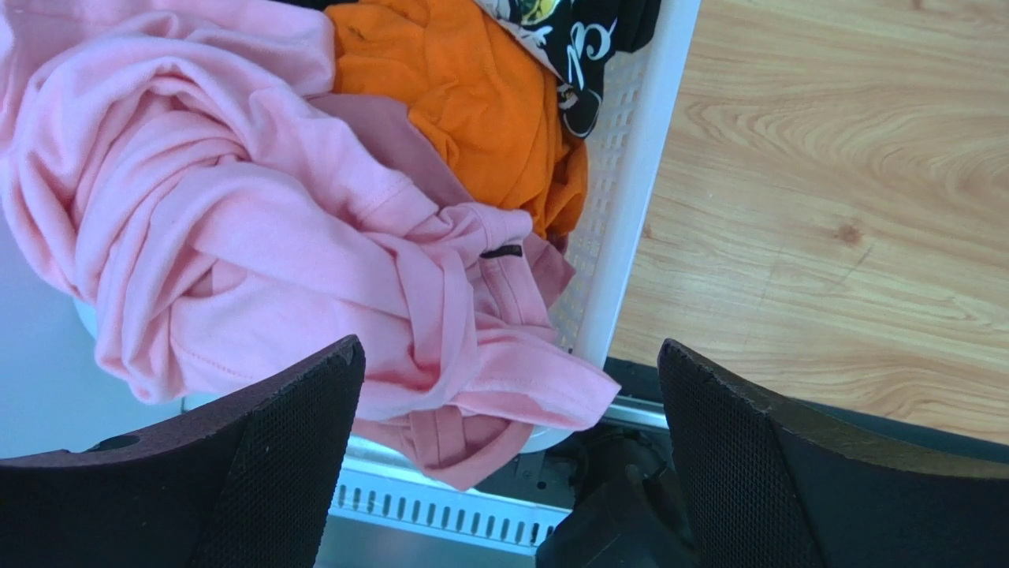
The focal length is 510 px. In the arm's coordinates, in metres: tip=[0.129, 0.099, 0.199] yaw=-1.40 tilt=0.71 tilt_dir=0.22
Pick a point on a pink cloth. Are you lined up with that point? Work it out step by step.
Pink cloth: at (208, 211)
Where the gripper would land if lowered straight down: (519, 299)
Offset right in the picture ≈ -0.117 m
Offset up in the picture ≈ 0.039 m
Picture right, in the arm's axes = (cos(yaw), sin(yaw)) = (cos(-1.40), sin(-1.40)) = (0.170, -0.985)
Picture up, in the arm's axes = (-sin(yaw), cos(yaw)) = (0.985, 0.170)
Move = offset right × picture right + offset up × picture up = -0.117 × (0.170, -0.985) + 0.039 × (0.985, 0.170) = (0.019, 0.122) m
Target = tip + move = (0.129, 0.099) + (0.019, 0.122) = (0.148, 0.221) m
Distance to move = √(0.019² + 0.122²) = 0.123 m
Lined up (within 0.02 m)? 0.123 ≥ 0.02, so no
